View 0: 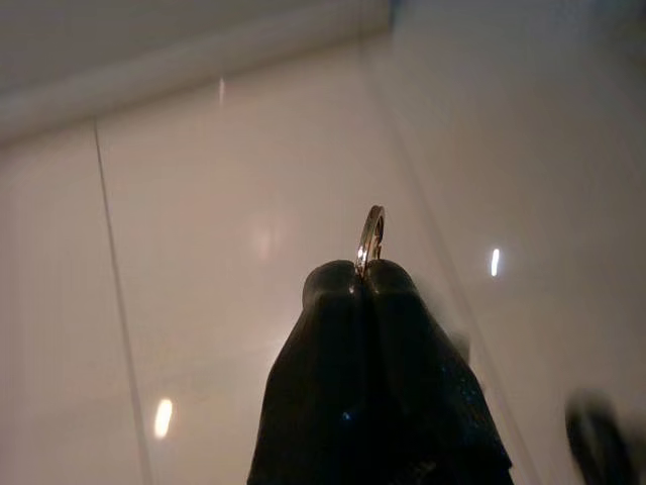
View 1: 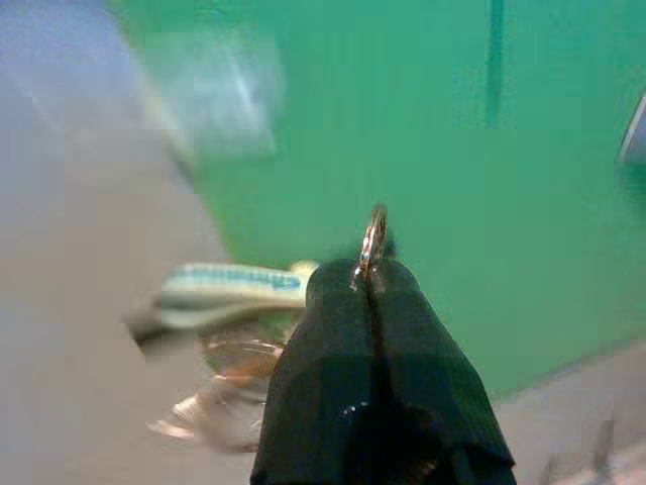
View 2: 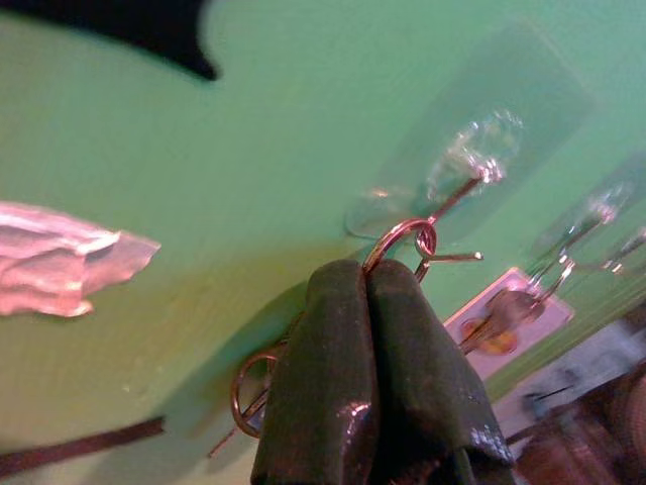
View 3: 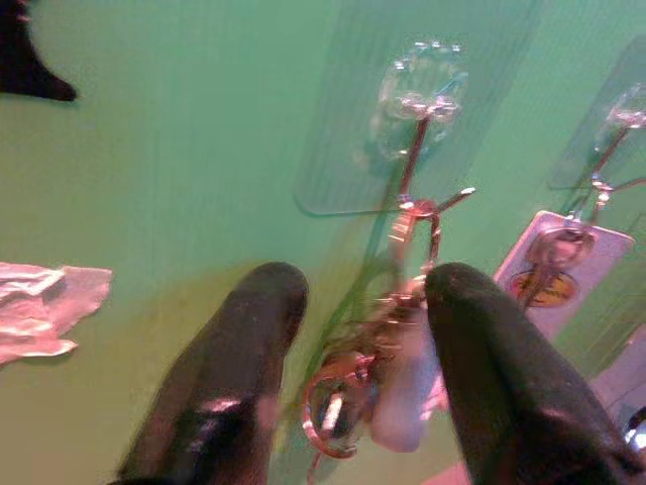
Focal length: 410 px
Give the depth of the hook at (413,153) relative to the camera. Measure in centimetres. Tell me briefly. Roughly 11.4 cm.
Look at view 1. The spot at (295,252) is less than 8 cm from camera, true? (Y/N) N
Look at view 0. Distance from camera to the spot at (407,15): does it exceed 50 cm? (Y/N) Y
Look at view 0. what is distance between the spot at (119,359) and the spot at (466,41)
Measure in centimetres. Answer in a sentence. It comes to 94.7 cm.
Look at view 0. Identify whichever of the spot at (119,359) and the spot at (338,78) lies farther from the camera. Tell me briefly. The spot at (338,78).
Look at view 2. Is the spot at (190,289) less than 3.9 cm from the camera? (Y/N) N
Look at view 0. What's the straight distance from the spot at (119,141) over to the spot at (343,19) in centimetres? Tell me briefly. About 55.7 cm, straight-line.
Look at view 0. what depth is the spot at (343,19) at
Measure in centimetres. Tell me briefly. Somewhere near 87.4 cm.
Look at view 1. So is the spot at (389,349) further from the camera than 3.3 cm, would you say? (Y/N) Y
